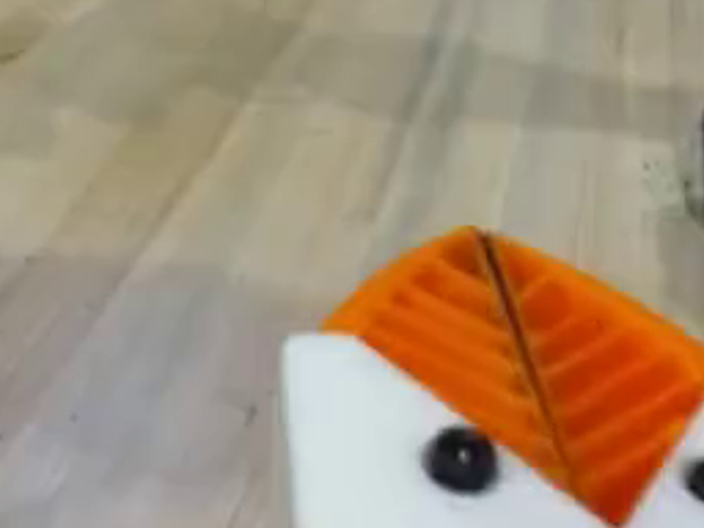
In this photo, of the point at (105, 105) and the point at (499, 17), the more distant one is the point at (499, 17).
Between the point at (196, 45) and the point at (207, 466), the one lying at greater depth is the point at (196, 45).
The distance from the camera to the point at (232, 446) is 14.2 in.
